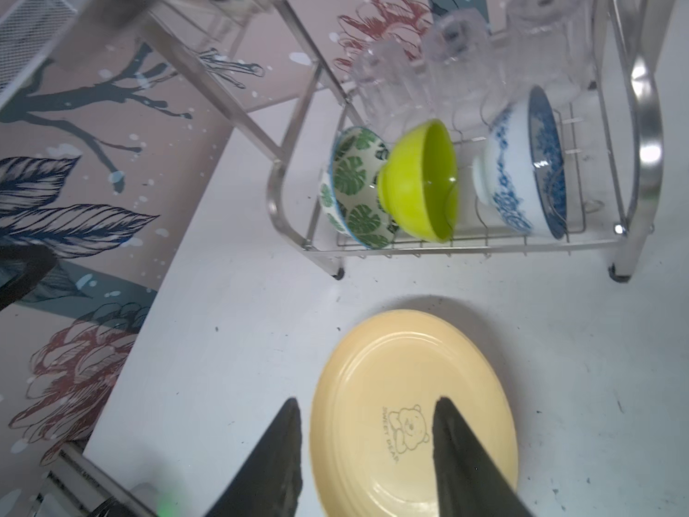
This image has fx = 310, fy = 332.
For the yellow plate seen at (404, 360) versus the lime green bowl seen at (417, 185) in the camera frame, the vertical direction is down.
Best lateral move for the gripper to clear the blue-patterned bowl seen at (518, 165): left.
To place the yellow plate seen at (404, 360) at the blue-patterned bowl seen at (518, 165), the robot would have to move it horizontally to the right in the image.
